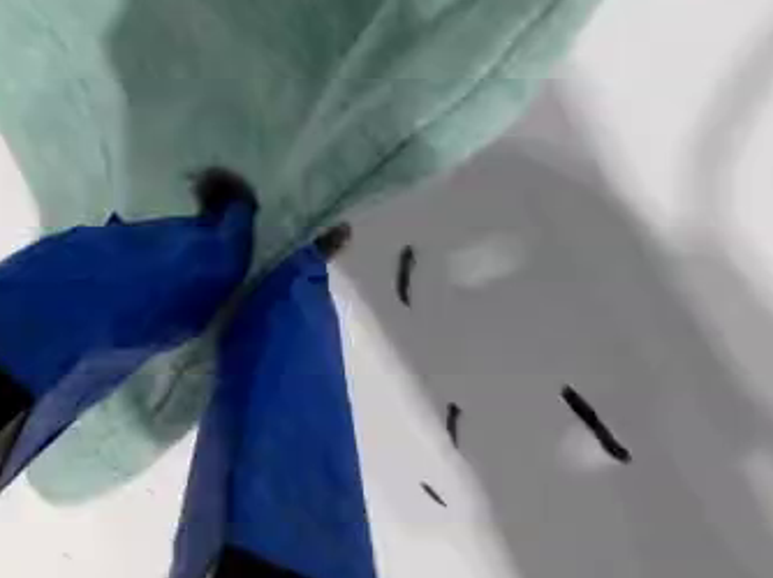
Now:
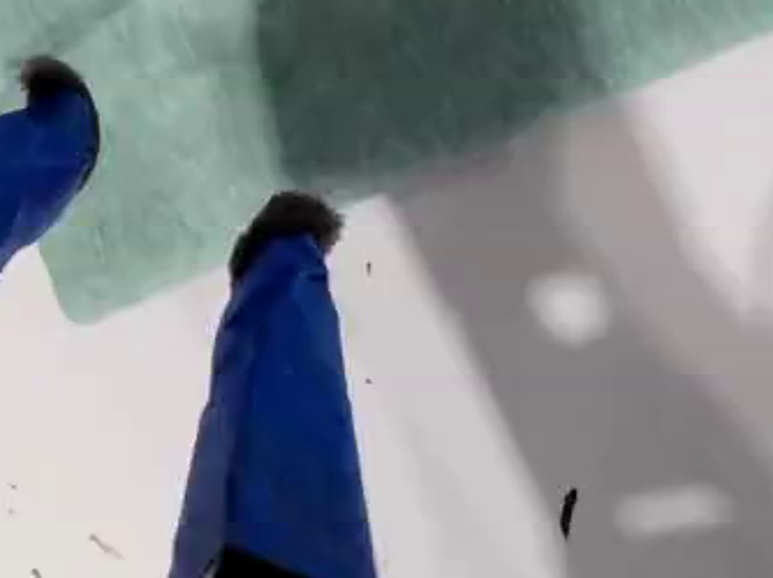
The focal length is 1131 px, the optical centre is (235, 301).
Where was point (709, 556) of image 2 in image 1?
[560, 309]
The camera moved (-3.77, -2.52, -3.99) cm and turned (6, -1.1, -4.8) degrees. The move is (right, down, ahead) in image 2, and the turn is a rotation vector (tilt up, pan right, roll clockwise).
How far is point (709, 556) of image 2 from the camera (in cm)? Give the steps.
Match in image 1: (560, 309)
Lens distortion: small
Without the rotation = (560, 309) rotated by (-6, 1.1, 4.8) degrees = (579, 457)
Parallax in x = 579 − 709 = -130 px
Pixels from centre = 579 − 235 = 344 px
Depth = (focal length × move right − pixels from centre × move ahead) / parallax = (1131 × (-3.77) − 344 × (-3.99)) / (-130) = (-4263.87 − (-1372.56)) / (-130) = -2891.31 / (-130) = 22.2 cm
